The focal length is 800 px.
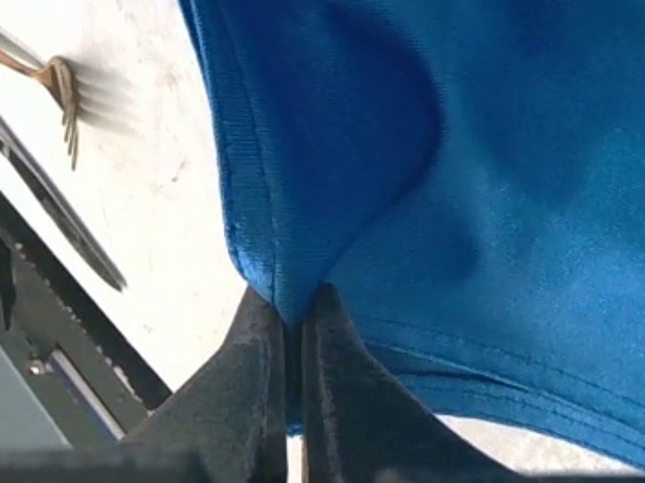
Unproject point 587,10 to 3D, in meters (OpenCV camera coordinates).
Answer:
(0.042, -0.037, 0.125)

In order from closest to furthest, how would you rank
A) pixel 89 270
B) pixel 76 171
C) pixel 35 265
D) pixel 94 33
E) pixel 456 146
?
pixel 456 146
pixel 94 33
pixel 76 171
pixel 89 270
pixel 35 265

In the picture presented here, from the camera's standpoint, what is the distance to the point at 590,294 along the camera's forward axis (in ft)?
0.479

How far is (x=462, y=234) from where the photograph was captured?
154 millimetres

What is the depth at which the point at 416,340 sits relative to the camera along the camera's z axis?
158 millimetres

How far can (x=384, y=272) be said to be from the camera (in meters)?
0.152

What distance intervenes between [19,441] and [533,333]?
1.675ft

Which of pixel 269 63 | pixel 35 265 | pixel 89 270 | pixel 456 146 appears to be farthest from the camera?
pixel 35 265

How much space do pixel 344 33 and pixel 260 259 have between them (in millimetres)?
44

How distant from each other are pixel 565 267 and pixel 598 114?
0.099 ft

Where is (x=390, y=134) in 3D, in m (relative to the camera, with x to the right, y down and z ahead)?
(0.012, -0.019, 0.142)

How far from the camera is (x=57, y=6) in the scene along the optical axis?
0.900ft

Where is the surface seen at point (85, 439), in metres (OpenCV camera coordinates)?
(-0.133, 0.110, 0.445)

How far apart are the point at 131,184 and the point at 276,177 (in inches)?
7.02

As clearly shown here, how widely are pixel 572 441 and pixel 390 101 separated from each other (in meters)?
0.080

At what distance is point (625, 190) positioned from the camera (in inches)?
5.22

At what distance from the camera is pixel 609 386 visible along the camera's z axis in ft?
0.498

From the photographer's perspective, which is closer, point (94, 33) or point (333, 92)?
point (333, 92)

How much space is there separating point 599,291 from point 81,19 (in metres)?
0.198

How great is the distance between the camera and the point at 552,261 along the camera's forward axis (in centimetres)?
14.8

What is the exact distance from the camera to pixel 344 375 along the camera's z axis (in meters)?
0.096

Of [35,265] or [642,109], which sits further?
[35,265]
